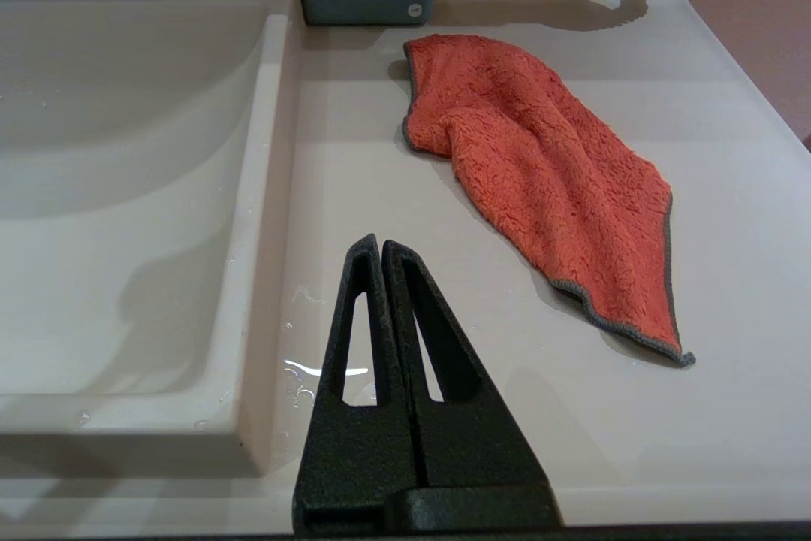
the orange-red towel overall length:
9.8 inches
